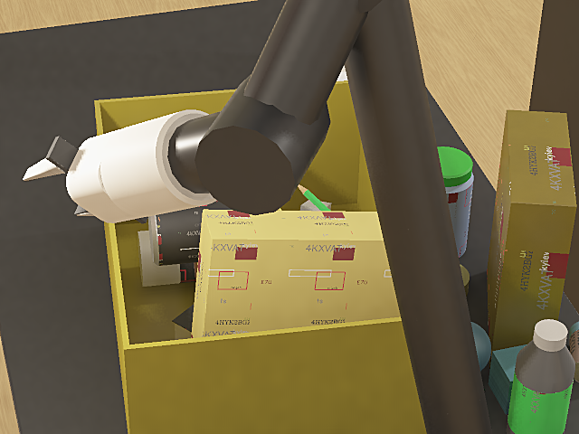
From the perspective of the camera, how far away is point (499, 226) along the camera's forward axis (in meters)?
1.497

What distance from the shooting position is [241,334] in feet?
4.253

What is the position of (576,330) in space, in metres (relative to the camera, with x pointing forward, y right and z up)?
(1.519, 0.295, -0.116)

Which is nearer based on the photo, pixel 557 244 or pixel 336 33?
pixel 336 33

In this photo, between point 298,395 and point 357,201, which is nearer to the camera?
point 298,395

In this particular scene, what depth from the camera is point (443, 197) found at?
0.994 meters

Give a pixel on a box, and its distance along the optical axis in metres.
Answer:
(529, 226), 1.399 metres

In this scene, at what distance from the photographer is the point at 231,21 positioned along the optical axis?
81.50 inches

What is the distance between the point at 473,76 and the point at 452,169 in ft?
6.010

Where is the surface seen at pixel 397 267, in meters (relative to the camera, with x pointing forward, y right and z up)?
(1.016, 0.074, -0.034)

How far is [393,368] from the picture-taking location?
1348 millimetres

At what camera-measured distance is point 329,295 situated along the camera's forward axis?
138.0 cm

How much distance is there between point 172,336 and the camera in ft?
5.059

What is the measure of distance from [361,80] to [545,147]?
55.9 centimetres

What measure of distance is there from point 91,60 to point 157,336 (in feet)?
1.865

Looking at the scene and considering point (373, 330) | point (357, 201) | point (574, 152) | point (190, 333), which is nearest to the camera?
point (373, 330)

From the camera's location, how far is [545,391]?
1370mm

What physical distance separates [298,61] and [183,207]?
145 mm
